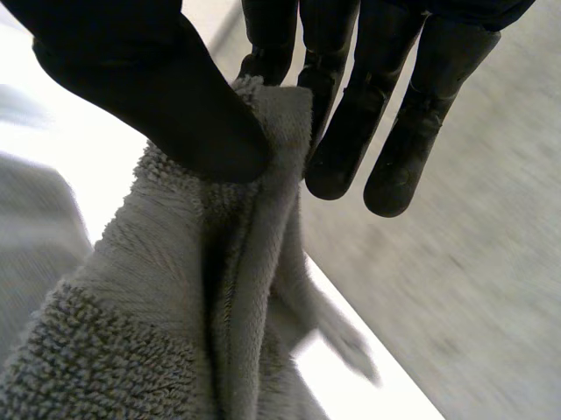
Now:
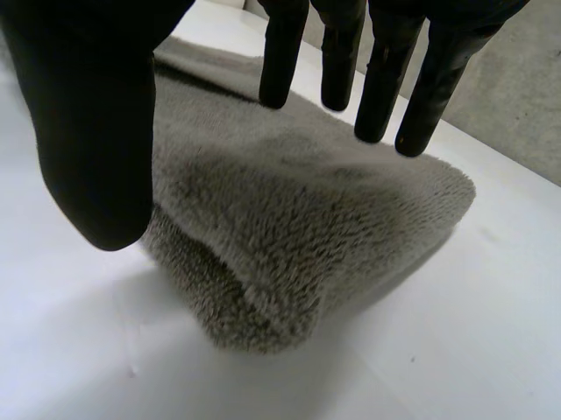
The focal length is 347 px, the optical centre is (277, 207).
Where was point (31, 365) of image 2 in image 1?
out of view
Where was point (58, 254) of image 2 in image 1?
out of view
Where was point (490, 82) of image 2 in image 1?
[371, 256]
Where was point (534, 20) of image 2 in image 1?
[413, 214]
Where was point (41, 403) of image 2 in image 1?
out of view
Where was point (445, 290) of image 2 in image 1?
out of view
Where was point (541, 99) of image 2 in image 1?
[409, 288]
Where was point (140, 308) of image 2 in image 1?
out of view
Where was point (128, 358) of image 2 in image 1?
out of view
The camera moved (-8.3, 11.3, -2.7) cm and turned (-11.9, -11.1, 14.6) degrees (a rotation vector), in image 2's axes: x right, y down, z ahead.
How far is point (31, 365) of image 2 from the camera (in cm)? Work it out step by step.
Match in image 1: out of view, so can't triangulate
Depth by eye ≈ 10.4 cm
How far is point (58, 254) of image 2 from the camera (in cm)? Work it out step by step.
Match in image 1: out of view, so can't triangulate
Depth by eye ≈ 13.5 cm
